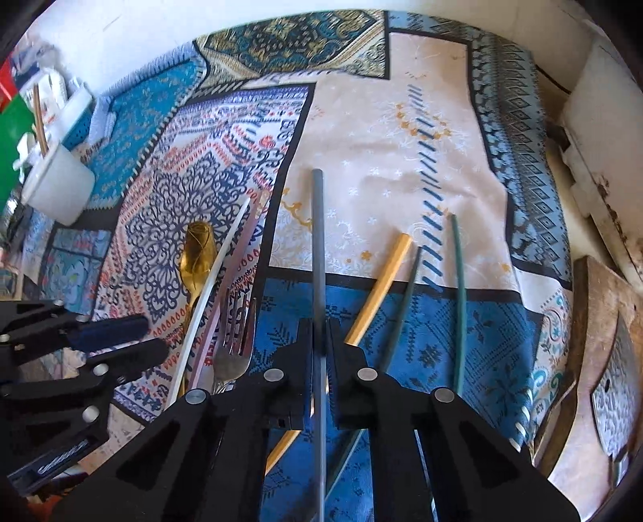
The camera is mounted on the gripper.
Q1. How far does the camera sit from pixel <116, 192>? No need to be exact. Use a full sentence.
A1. Seen from the camera, pixel <116, 192> lies at a depth of 20 cm.

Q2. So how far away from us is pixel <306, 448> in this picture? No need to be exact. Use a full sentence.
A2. The scene depth at pixel <306, 448> is 12 cm.

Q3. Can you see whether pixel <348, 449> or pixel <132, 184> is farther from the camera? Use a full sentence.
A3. Comparing how far pixel <348, 449> and pixel <132, 184> are from the camera, the farther is pixel <132, 184>.

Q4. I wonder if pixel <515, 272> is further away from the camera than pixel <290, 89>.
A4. No.

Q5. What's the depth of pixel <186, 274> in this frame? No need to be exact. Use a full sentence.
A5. The distance between the lens and pixel <186, 274> is 14 cm.

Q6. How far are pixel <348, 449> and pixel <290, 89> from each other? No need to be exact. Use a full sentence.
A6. The 3D distance between pixel <348, 449> and pixel <290, 89> comes to 30 cm.

